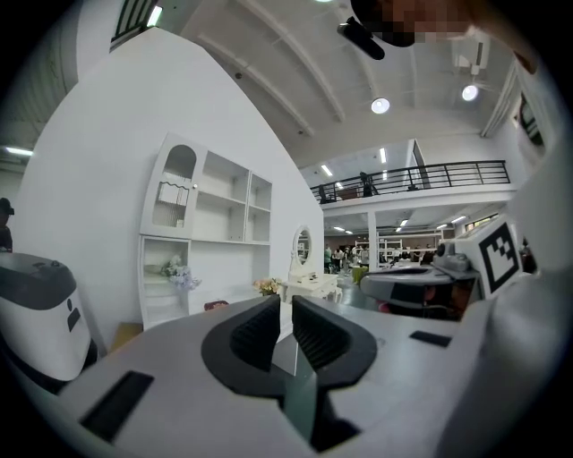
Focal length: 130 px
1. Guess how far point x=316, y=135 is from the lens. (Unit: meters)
5.090 meters.
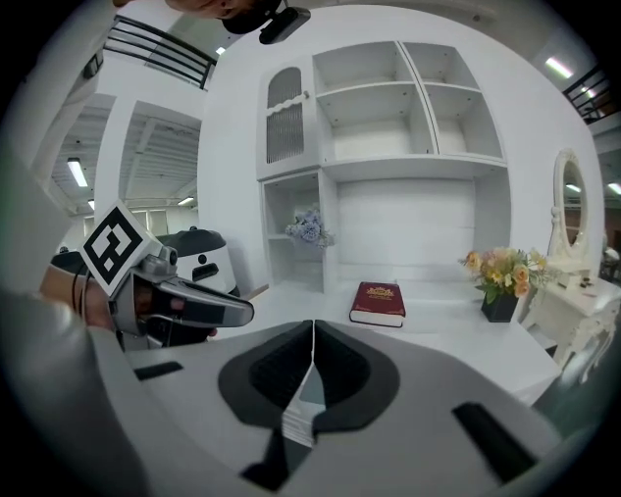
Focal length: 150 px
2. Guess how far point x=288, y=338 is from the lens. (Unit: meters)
0.078 meters.
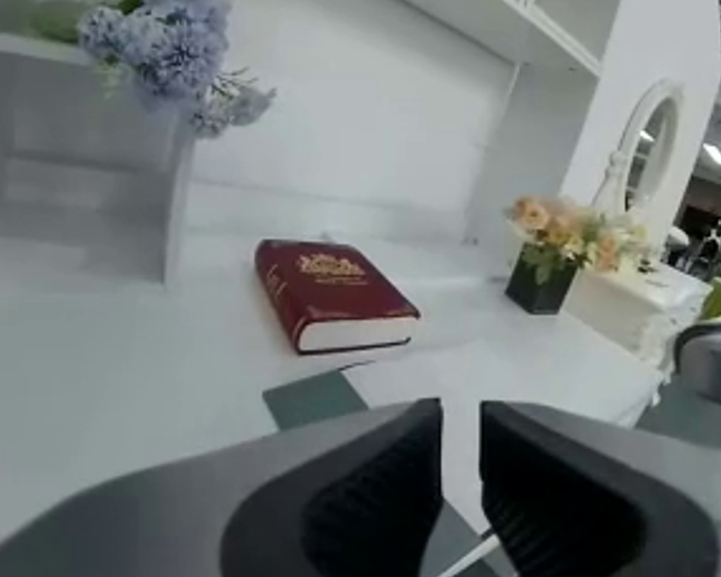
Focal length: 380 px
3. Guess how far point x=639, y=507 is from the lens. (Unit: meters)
0.046 meters.
